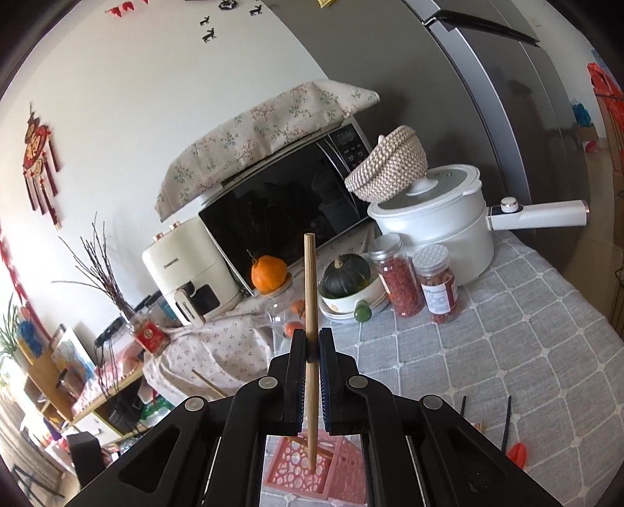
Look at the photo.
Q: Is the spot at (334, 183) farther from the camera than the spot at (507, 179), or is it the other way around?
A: The spot at (334, 183)
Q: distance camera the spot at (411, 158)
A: 0.343 meters
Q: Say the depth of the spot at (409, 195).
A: 0.399 meters
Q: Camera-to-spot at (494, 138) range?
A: 0.342 meters
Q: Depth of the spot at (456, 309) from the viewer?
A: 0.338 meters
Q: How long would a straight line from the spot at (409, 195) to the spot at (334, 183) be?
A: 0.225 meters
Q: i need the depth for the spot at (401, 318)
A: 0.420 meters
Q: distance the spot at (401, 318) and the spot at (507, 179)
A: 0.403 meters
